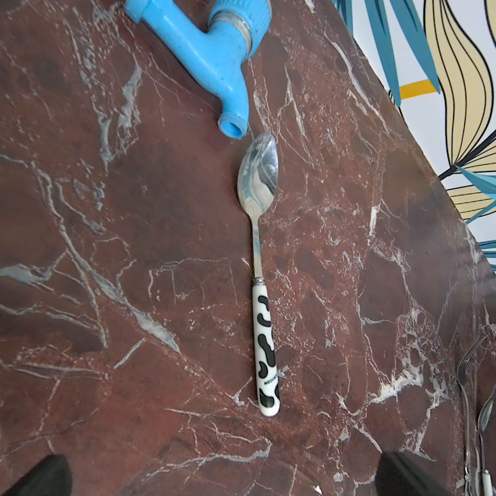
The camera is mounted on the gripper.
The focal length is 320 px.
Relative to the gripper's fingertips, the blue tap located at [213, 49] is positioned 1 cm left, 12 cm up and 18 cm forward.
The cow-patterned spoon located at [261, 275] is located 15 cm from the end effector's fingertips.
